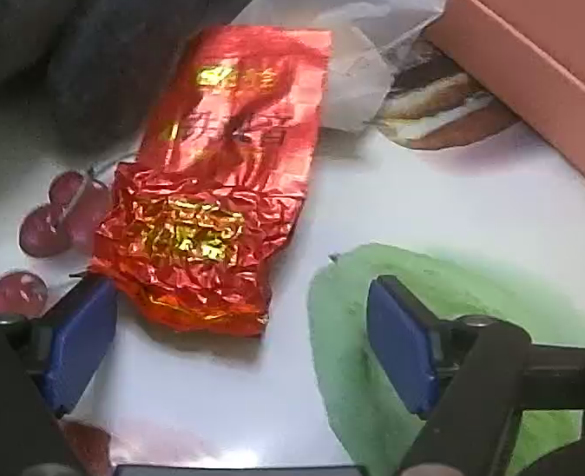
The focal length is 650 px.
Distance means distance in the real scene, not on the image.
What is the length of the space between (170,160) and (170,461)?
3.26 inches

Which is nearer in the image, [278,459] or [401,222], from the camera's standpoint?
[278,459]

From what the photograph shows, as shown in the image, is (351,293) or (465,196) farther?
(465,196)

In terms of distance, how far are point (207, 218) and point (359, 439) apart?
0.07 m

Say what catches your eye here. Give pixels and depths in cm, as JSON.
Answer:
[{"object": "red foil packet", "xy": [220, 183], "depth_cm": 17.7}]

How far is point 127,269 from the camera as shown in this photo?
0.553 feet

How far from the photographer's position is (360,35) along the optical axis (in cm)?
21.5

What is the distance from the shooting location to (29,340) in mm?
105

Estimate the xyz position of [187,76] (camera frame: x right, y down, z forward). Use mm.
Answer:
(-32, -49, 195)

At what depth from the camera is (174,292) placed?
0.17 metres

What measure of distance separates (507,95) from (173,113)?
0.13 meters

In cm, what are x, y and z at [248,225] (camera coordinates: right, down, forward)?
(-1.2, -0.3, 17.3)

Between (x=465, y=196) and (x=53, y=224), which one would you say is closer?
(x=53, y=224)

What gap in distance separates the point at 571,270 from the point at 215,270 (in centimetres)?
12.1

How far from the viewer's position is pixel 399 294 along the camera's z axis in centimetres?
13.8

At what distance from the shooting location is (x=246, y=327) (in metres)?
0.17

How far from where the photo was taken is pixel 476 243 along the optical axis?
208mm

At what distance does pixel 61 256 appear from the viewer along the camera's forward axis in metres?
0.18
